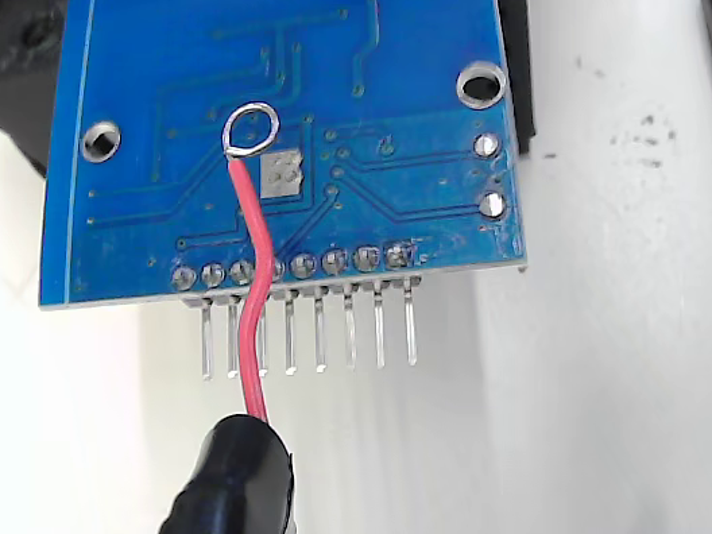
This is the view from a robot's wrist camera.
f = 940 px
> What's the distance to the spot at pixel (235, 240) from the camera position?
roughly 155 millimetres
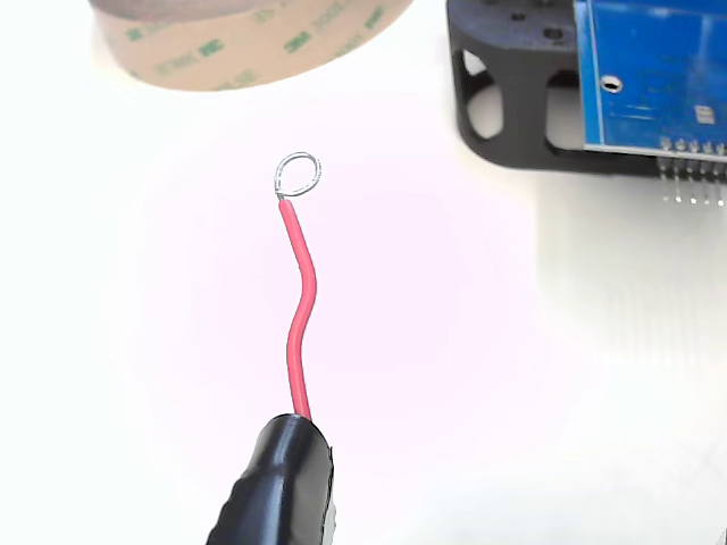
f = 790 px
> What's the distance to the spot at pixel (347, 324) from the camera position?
roughly 319 millimetres
